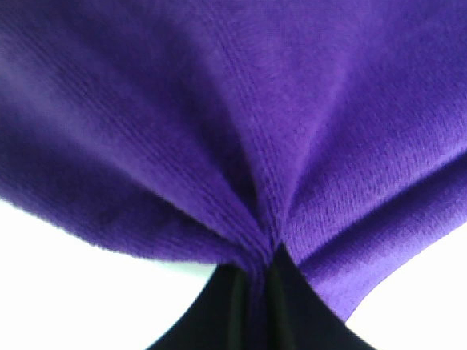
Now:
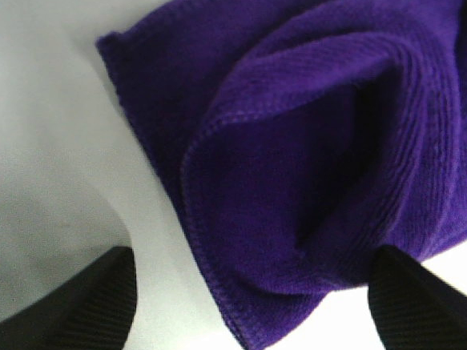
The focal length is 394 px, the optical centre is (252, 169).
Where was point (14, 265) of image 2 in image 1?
out of view
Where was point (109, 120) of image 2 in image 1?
out of view
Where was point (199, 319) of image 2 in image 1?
out of view
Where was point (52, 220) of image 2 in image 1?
out of view
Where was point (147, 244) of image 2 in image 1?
out of view
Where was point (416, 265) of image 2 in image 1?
on the gripper
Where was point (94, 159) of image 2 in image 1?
out of view
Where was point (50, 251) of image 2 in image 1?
out of view
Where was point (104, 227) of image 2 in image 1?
out of view
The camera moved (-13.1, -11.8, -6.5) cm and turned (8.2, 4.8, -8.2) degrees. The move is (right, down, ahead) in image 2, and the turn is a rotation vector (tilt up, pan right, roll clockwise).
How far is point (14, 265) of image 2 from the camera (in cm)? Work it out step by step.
Match in image 1: out of view, so can't triangulate
Depth ≈ 11.2 cm
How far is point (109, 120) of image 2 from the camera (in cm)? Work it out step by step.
Match in image 1: out of view, so can't triangulate
Depth ≈ 11.3 cm
